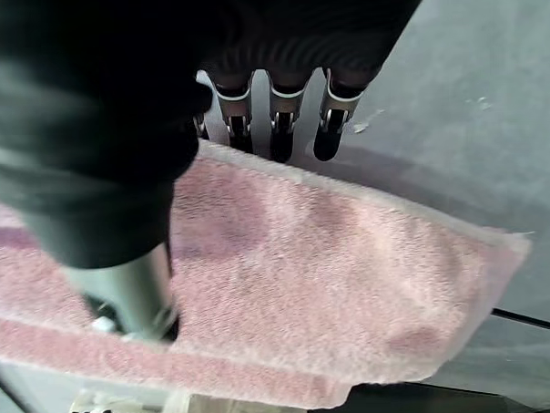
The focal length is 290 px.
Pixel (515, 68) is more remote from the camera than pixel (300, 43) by 103 millimetres.
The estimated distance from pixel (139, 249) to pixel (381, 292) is 185 millimetres.
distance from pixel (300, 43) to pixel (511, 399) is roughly 706 millimetres
